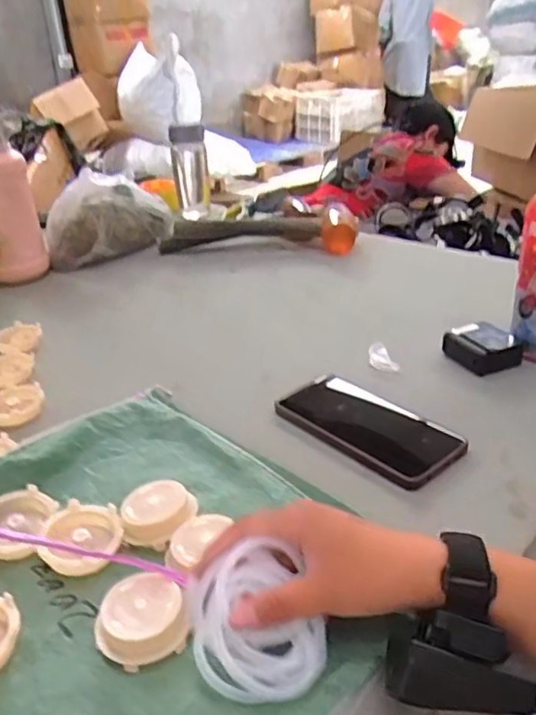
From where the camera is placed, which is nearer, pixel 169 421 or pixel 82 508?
pixel 82 508

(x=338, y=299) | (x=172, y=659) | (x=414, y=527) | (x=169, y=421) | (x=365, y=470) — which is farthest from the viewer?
(x=338, y=299)

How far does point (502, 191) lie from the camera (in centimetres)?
225.8

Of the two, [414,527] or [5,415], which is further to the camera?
[5,415]

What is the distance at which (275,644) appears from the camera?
33.0cm

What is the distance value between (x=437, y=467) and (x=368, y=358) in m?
0.185

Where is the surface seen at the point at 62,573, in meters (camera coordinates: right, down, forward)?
(-0.140, 0.146, 0.405)

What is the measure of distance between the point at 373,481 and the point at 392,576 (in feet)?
0.501

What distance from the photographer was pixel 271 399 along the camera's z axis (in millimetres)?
579

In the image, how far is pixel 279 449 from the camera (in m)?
0.526

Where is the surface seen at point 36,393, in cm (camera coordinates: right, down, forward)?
(-23.4, 3.7, 60.3)

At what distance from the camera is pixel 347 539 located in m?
0.333

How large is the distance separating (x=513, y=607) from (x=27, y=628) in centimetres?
28.6

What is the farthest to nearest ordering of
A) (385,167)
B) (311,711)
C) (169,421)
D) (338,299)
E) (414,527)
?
(385,167) → (338,299) → (169,421) → (414,527) → (311,711)

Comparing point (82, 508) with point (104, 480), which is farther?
point (104, 480)

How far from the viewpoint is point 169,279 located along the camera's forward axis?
938 mm

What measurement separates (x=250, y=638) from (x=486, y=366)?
15.09 inches

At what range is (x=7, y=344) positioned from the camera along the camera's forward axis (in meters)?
0.705

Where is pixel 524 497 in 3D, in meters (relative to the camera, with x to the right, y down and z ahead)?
(0.191, 0.105, 0.450)

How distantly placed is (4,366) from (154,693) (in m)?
0.431

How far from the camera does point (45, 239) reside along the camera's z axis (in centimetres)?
94.4

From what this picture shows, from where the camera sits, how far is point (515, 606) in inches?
12.39

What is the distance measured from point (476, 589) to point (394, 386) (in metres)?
0.291
